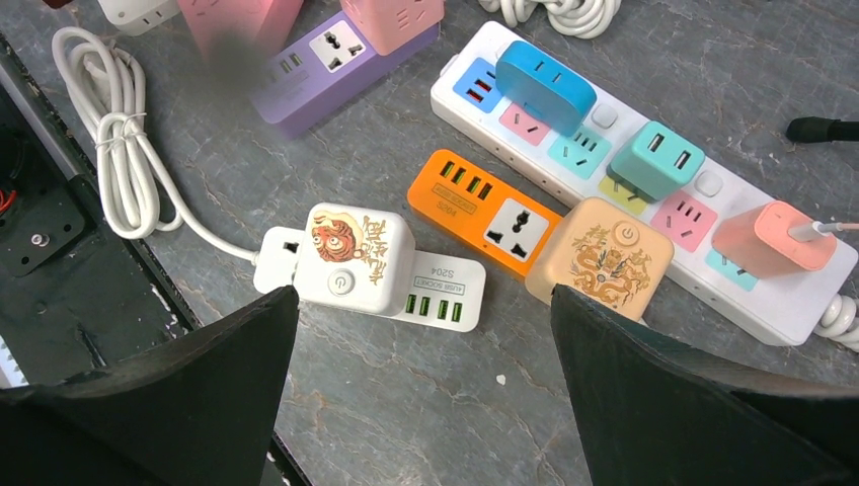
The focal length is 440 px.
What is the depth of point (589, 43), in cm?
35.2
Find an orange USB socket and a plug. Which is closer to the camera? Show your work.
Orange USB socket: pixel (499, 222), depth ≈ 29.9 cm
Plug: pixel (541, 85), depth ≈ 25.9 cm
Compare the depths: 25.9 < 29.9
Closer: plug
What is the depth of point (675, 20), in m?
0.351
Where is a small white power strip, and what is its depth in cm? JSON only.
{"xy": [777, 308], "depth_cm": 27.7}
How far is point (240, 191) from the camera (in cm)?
35.0
